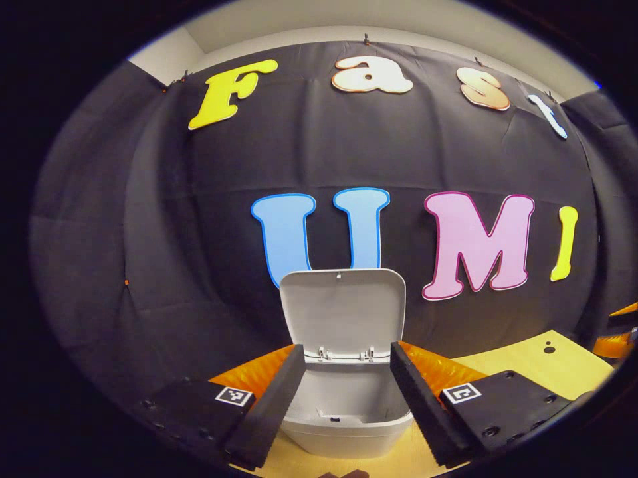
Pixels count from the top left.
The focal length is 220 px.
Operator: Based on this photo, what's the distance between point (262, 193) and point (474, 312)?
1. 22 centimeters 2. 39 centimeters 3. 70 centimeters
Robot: 3
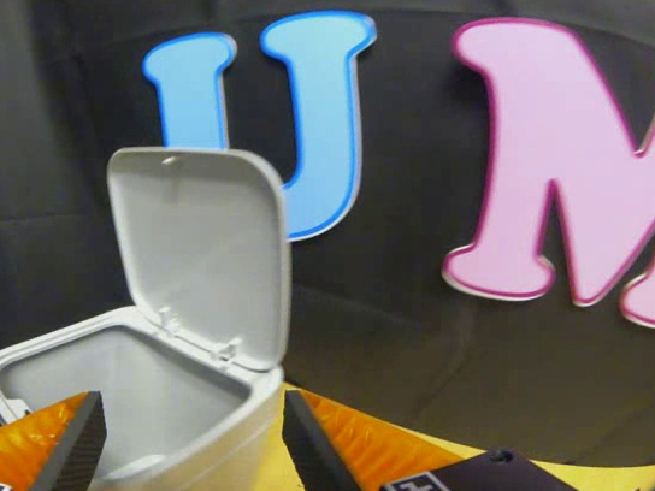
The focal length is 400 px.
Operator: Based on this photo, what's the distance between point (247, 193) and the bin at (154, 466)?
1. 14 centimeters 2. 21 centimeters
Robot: 2
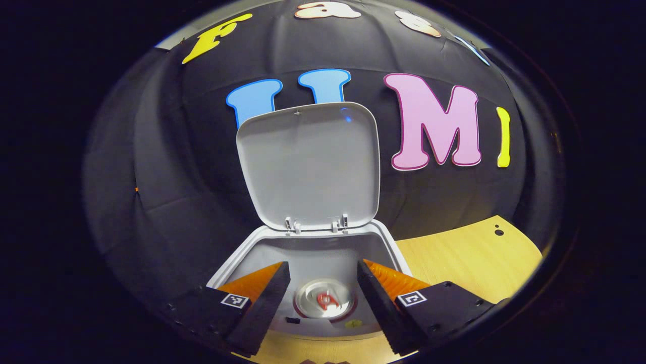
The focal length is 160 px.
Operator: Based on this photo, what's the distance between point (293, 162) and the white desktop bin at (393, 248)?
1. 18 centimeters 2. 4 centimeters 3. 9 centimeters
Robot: 1
